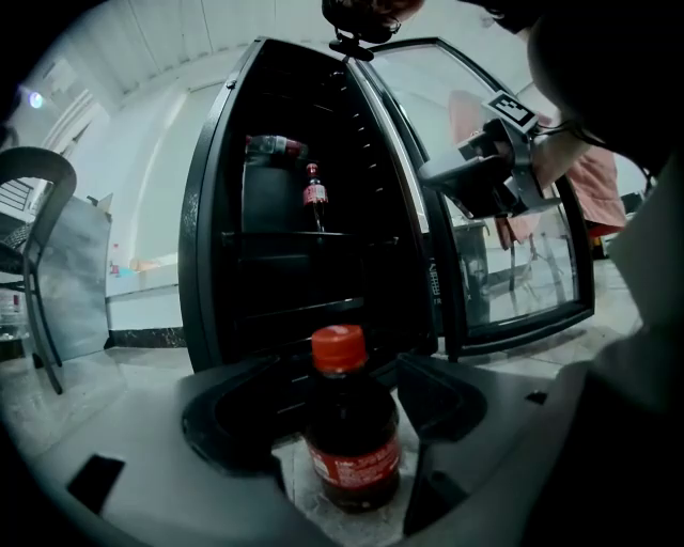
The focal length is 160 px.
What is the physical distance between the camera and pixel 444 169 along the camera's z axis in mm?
152

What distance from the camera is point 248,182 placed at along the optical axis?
0.429 m

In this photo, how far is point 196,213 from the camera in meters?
0.122

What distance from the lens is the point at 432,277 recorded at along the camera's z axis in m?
0.387

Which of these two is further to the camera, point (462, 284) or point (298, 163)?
point (298, 163)

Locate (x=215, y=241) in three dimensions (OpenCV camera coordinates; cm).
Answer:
(-13.3, -3.3, 14.3)

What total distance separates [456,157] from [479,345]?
10.86 inches

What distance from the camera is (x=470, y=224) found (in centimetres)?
33.1

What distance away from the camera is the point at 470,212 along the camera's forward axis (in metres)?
0.179

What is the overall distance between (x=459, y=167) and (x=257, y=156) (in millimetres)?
601

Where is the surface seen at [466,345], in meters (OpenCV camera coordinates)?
(0.208, 0.121, 0.216)

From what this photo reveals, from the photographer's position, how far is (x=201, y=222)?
12.4cm

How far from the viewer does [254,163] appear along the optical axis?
44.6 centimetres

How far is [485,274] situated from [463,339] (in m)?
0.213

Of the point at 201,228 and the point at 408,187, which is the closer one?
the point at 201,228

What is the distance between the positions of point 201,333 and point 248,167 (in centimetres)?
54.8

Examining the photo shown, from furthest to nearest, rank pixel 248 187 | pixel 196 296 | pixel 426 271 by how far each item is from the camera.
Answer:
pixel 248 187, pixel 426 271, pixel 196 296

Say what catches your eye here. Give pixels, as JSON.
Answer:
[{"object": "bottle", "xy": [350, 428]}]
